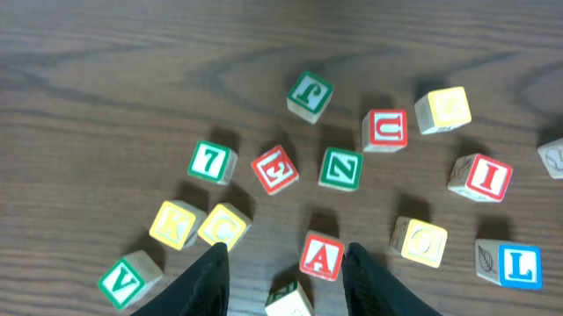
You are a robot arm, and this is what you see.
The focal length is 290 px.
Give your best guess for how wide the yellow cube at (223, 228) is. about 32 mm
